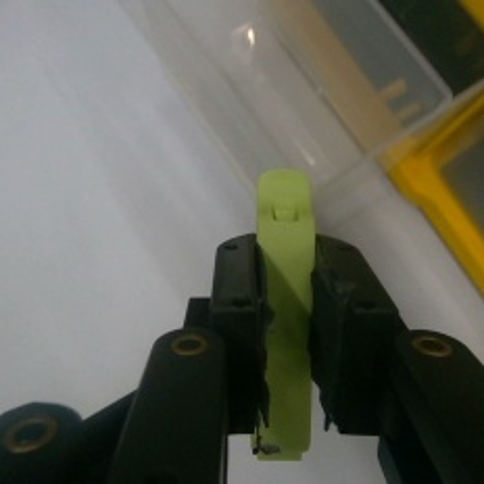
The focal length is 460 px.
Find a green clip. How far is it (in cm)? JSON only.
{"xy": [286, 232], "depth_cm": 8.5}
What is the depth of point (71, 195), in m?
0.250
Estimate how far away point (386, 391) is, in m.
0.073
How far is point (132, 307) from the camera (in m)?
0.240
